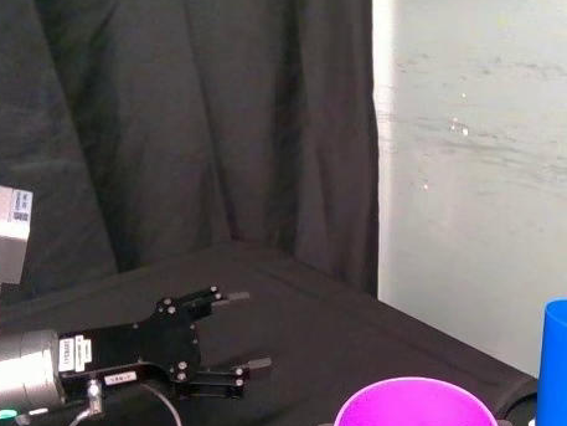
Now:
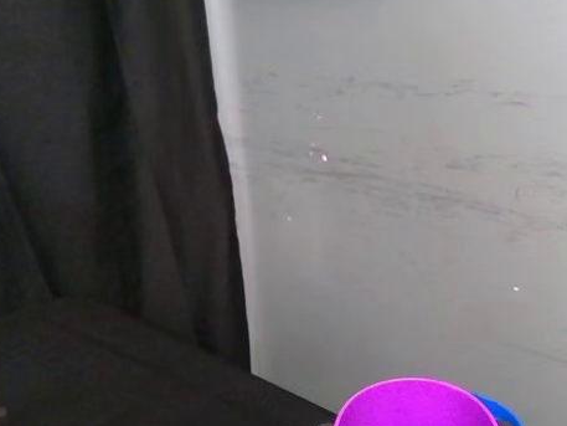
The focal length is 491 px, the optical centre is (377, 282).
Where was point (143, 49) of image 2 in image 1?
[319, 34]
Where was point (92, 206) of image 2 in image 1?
[267, 167]
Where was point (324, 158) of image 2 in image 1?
[465, 132]
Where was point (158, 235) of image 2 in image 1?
[314, 195]
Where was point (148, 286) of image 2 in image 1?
[301, 238]
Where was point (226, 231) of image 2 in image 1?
[370, 195]
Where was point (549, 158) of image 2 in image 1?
out of view
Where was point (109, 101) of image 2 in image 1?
[289, 78]
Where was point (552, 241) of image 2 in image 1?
out of view
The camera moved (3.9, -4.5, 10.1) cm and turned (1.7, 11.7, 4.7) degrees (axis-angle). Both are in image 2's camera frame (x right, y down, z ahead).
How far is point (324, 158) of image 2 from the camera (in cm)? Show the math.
In image 1: (465, 132)
Lens distortion: small
Without the rotation = (465, 132) rotated by (-1.7, -11.7, -4.7) degrees = (352, 147)
Parallax in x = 352 − 324 = 28 px
Pixels from centre = 352 − 377 = -25 px
Depth = (focal length × move right − pixels from centre × move ahead) / parallax = (491 × 3.9 − (-25) × 10.1) / 28 = (1914.9 − (-252.5)) / 28 = 2167.4 / 28 = 77.4 cm
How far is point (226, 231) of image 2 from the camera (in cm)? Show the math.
In image 1: (370, 195)
Lens distortion: small
Without the rotation = (370, 195) rotated by (-1.7, -11.7, -4.7) degrees = (262, 213)
Parallax in x = 262 − 226 = 36 px
Pixels from centre = 262 − 377 = -115 px
Depth = (focal length × move right − pixels from centre × move ahead) / parallax = (491 × 3.9 − (-115) × 10.1) / 36 = (1914.9 − (-1161.5)) / 36 = 3076.4 / 36 = 85.5 cm
